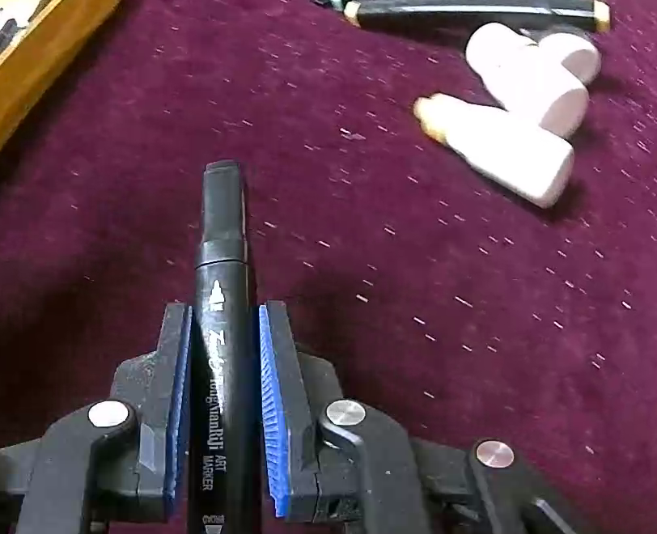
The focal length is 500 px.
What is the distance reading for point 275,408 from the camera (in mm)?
86

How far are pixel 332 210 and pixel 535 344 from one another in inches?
3.81

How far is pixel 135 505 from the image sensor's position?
0.066 metres

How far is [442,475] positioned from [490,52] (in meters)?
0.192

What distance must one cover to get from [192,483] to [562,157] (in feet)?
0.538

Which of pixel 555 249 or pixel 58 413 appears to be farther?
pixel 555 249

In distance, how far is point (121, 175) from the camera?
22.3cm

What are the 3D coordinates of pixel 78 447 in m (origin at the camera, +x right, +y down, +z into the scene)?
(-0.037, 0.030, 0.067)

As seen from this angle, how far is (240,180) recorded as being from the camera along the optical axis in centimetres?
14.8

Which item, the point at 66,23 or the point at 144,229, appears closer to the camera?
the point at 144,229

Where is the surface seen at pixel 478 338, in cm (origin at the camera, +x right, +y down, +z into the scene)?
(5.4, 2.6, 17.1)

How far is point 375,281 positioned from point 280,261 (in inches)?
1.50

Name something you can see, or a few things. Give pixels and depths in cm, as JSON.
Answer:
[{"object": "purple cloth", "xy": [537, 334], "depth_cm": 16.9}, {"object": "black marker", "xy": [222, 374], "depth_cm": 10.6}]

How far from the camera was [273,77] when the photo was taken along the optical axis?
250 millimetres

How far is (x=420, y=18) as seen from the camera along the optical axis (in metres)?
0.240

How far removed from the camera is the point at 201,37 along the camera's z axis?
0.277 m

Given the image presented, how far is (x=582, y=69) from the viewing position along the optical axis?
214mm
